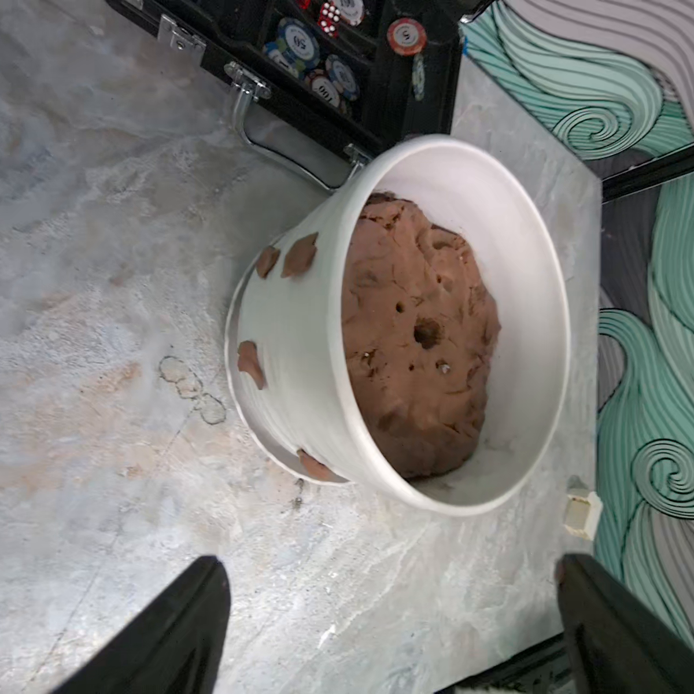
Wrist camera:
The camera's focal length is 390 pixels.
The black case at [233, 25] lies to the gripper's left.
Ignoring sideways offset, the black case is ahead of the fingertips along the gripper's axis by 32.2 centimetres.
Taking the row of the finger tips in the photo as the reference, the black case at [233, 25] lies above it.
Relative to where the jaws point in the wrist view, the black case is 16.6 centimetres up.
